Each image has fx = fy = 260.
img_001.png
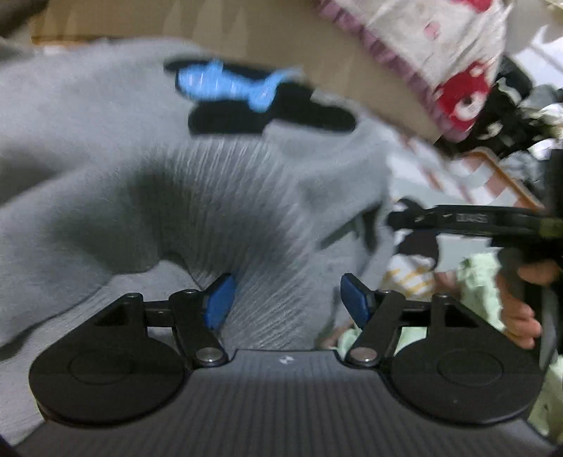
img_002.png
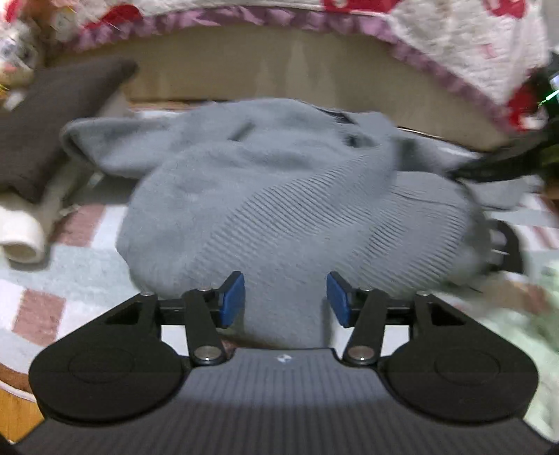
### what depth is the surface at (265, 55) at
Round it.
I'd estimate 19 inches.

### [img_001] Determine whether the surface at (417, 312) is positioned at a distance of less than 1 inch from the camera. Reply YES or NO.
NO

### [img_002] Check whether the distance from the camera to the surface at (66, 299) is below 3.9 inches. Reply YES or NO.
NO

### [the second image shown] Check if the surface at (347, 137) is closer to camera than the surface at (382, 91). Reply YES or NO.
YES

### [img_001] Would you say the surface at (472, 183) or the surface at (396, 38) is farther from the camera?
The surface at (472, 183) is deeper.

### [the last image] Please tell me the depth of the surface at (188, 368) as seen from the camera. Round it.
The camera is 2 inches from the surface at (188, 368).

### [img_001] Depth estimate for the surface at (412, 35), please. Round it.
18 inches.

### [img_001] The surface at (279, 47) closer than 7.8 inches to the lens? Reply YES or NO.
NO

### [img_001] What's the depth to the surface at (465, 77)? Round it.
22 inches, roughly.

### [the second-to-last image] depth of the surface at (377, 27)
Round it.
Around 18 inches.

